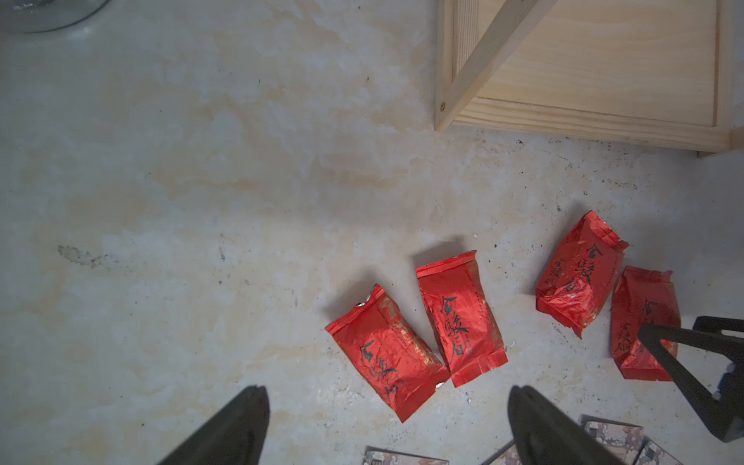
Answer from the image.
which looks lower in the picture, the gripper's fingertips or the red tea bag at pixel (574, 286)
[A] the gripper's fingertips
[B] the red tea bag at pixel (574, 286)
[A] the gripper's fingertips
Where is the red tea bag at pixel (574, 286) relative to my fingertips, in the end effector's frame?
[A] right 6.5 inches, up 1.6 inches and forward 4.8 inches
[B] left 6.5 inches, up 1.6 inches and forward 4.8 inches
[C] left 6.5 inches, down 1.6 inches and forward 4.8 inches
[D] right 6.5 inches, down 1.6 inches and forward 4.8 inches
[D] right 6.5 inches, down 1.6 inches and forward 4.8 inches
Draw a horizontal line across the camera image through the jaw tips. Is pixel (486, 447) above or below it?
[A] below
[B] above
[A] below
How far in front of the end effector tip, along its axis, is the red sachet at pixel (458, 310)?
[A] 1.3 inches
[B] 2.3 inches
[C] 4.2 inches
[C] 4.2 inches
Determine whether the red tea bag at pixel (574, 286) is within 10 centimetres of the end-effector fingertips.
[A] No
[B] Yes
[A] No
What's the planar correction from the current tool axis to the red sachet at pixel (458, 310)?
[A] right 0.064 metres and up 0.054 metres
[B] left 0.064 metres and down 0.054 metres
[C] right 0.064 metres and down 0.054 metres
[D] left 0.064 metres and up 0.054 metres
[C] right 0.064 metres and down 0.054 metres
